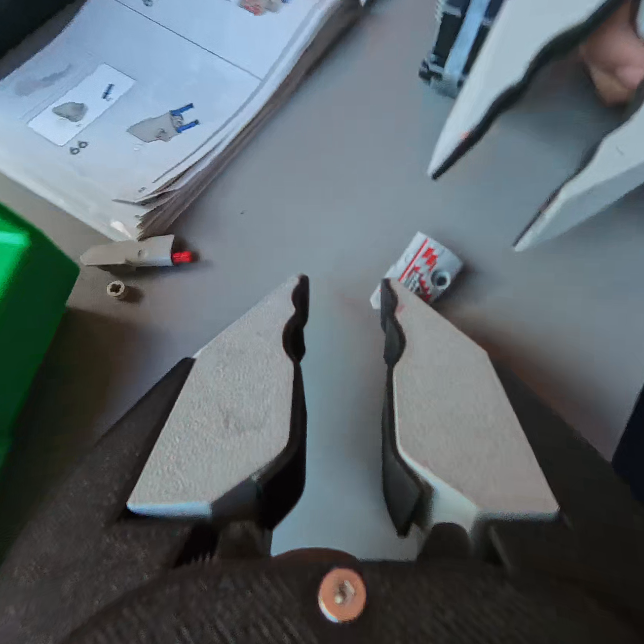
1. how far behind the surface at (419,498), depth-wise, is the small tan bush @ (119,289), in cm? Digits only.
11.3
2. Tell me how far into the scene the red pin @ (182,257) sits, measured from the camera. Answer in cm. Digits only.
18.0
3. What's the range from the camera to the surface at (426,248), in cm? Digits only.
16.6
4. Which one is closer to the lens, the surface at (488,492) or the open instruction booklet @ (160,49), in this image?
surface at (488,492)
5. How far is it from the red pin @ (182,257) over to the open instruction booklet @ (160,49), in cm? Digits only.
13.0
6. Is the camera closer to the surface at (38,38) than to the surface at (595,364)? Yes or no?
no
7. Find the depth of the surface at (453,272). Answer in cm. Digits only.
16.7
